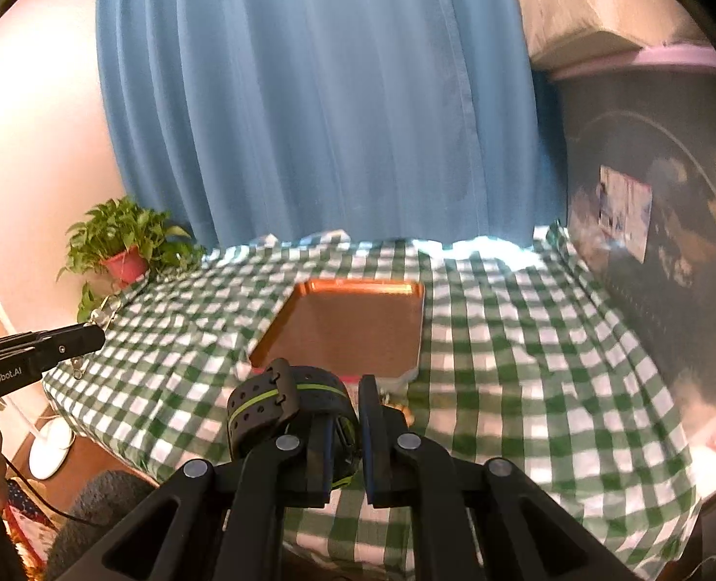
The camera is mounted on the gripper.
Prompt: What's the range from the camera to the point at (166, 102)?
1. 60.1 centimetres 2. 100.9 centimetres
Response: 1

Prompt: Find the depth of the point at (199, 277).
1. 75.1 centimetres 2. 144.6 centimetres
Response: 1

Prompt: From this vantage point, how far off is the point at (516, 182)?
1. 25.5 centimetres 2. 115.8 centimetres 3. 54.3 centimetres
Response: 3

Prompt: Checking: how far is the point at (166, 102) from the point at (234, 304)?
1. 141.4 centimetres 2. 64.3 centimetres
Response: 2

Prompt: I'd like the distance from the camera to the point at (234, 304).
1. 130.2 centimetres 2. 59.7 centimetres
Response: 2

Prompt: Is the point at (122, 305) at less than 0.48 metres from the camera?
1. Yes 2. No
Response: 2

